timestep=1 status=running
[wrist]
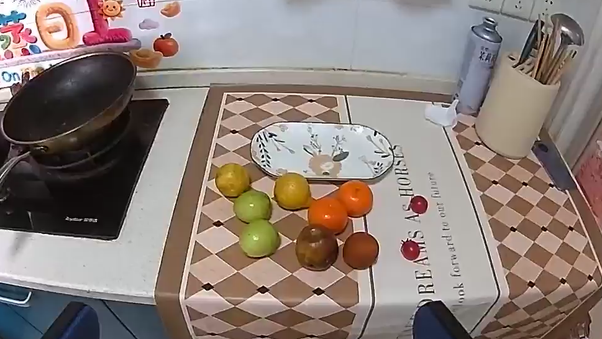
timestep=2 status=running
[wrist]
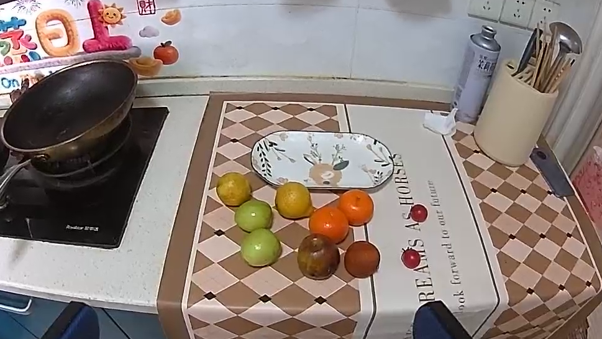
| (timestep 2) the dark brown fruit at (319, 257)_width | 6.7 centimetres |
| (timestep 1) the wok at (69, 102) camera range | 79.0 centimetres |
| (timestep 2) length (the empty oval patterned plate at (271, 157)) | 28.4 centimetres |
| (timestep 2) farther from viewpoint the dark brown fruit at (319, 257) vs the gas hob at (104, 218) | The gas hob |
